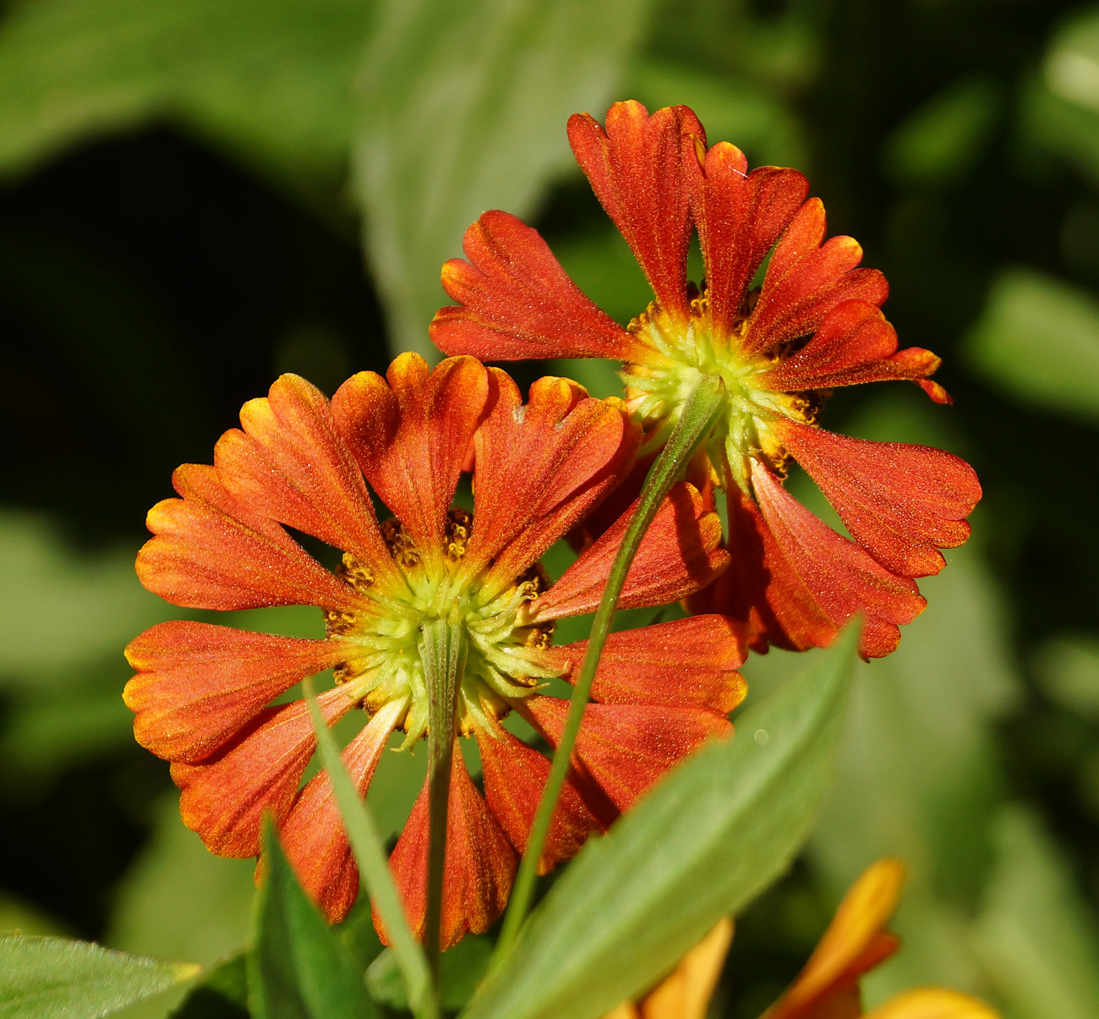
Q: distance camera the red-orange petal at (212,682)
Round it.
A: About 16 cm
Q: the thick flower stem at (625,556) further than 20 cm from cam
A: No
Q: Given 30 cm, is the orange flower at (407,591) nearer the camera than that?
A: Yes
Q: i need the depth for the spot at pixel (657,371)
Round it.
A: About 17 cm
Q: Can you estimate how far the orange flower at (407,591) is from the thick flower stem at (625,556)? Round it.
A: About 3 cm
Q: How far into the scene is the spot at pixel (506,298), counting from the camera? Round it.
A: About 16 cm
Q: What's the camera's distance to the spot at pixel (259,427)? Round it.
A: About 15 cm
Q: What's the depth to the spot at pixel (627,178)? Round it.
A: About 16 cm
